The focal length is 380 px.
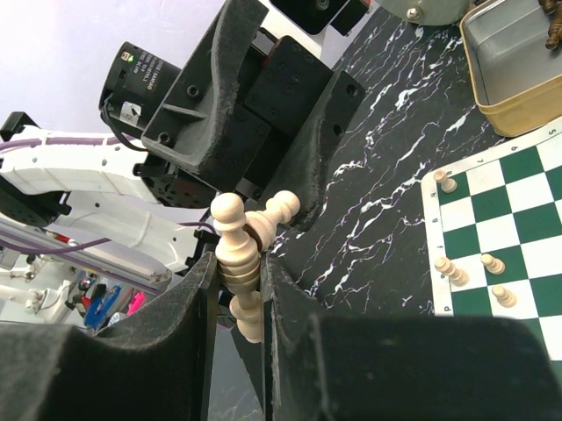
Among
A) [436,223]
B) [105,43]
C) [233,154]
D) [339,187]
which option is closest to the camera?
[233,154]

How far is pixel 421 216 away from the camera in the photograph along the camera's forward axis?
489 mm

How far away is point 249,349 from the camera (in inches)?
23.82

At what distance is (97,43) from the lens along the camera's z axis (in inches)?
26.72

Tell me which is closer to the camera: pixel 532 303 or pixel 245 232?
pixel 245 232

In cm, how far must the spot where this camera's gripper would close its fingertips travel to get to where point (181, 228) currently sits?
44.8

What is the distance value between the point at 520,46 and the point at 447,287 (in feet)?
1.076

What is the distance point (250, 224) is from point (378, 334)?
0.348 feet

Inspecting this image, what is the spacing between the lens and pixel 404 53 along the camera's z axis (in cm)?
66.5

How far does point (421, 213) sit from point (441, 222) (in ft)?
0.104

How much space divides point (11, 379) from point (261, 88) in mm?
211

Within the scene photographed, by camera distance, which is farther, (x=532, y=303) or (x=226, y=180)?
(x=532, y=303)

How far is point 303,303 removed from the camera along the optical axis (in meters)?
0.091

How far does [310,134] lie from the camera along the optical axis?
208 millimetres

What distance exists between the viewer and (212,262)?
0.128 metres

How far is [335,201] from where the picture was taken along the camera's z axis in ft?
2.035

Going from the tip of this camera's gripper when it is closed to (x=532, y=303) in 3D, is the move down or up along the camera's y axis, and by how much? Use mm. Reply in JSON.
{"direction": "down", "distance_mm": 66}

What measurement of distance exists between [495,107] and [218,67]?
0.356 meters

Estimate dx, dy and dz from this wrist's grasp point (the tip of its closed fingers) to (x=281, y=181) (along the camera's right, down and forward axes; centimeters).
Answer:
(1.6, -3.5, 5.7)

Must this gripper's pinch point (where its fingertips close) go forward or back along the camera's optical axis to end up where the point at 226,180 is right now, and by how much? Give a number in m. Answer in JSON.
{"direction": "forward", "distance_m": 0.074}

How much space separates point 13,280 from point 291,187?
147.4 centimetres

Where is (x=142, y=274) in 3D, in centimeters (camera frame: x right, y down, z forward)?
(-34.9, 16.1, 93.9)

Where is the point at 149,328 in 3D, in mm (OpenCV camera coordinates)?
(-25, 23, 72)

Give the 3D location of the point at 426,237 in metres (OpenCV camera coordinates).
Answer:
(0.175, 0.033, 0.469)

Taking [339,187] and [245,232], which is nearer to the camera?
[245,232]

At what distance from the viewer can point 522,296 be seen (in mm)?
366

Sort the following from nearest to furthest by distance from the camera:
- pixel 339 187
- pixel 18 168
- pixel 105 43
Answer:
1. pixel 18 168
2. pixel 339 187
3. pixel 105 43
